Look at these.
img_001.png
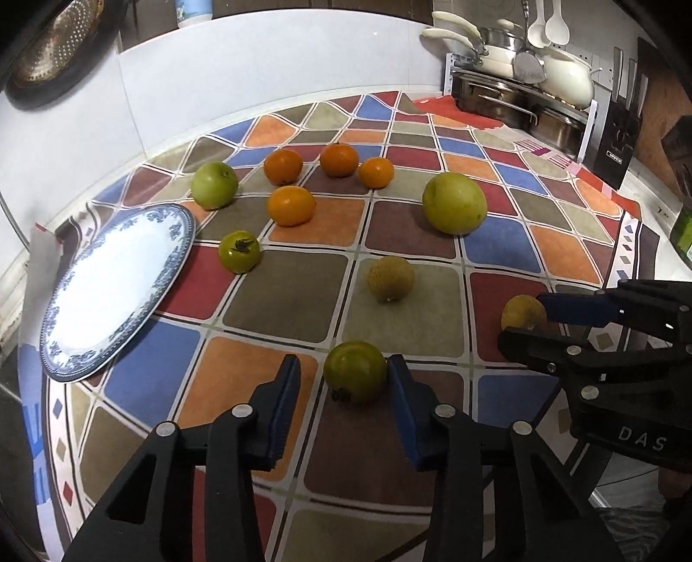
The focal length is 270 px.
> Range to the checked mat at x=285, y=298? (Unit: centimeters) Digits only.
16.3
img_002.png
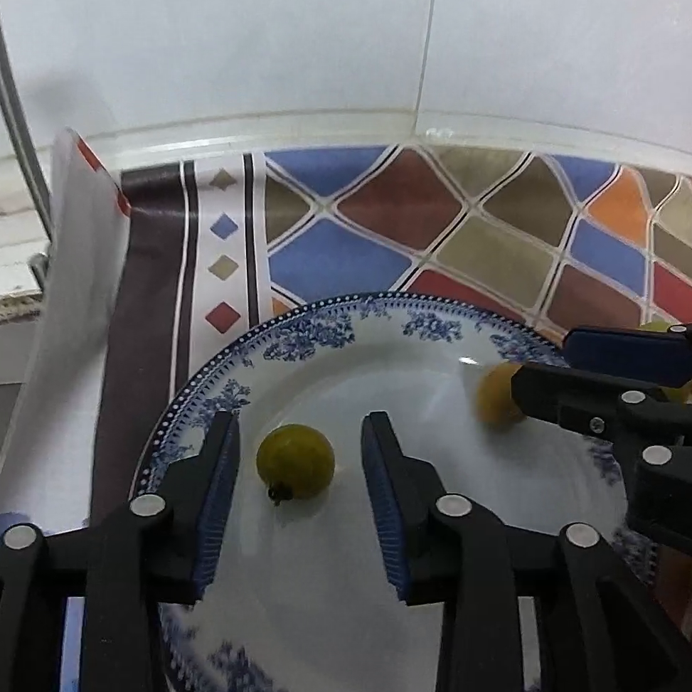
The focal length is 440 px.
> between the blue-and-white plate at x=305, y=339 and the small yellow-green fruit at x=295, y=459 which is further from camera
blue-and-white plate
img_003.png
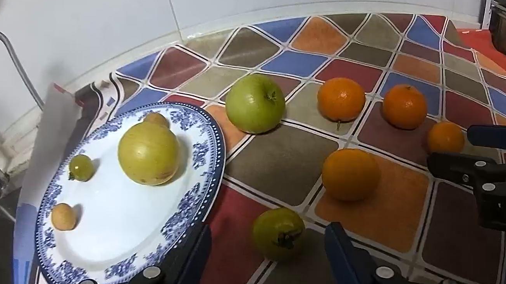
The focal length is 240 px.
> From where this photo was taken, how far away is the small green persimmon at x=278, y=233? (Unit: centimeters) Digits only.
11.6
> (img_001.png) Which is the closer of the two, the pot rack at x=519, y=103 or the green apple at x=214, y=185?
green apple
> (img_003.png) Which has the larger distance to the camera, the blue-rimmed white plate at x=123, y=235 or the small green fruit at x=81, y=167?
small green fruit
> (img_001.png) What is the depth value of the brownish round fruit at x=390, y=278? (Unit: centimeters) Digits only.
14.5
